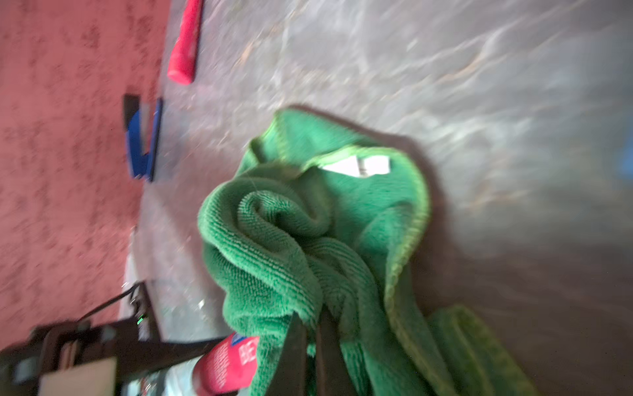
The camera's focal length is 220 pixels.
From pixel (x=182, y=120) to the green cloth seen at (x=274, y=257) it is 0.335 metres.
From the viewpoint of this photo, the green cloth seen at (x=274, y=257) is 0.090 metres away.
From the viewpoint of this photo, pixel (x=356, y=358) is 0.080 metres away.
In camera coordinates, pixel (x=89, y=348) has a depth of 0.137 metres.
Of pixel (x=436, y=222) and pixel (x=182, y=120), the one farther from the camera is pixel (x=182, y=120).
